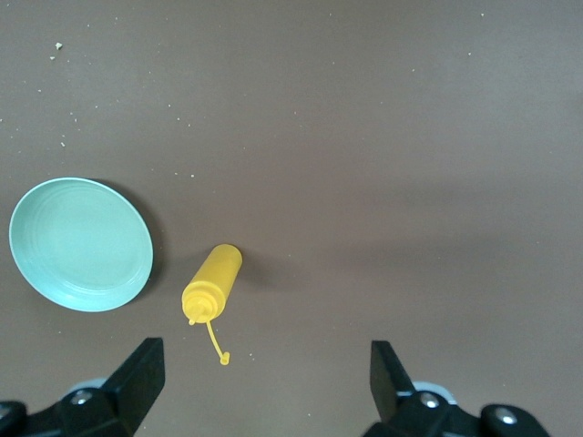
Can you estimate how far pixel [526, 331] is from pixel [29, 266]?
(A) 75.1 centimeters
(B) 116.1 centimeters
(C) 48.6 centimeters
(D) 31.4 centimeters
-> (A)
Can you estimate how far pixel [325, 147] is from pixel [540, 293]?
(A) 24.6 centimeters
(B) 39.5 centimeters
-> (B)
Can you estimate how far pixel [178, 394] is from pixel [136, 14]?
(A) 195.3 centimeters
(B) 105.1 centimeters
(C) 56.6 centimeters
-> (C)
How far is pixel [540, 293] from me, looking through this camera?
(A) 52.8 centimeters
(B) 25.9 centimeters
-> (A)
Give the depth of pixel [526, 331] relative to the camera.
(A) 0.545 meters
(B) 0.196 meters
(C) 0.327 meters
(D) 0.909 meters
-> (A)
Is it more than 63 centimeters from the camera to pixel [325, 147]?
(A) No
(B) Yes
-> (A)
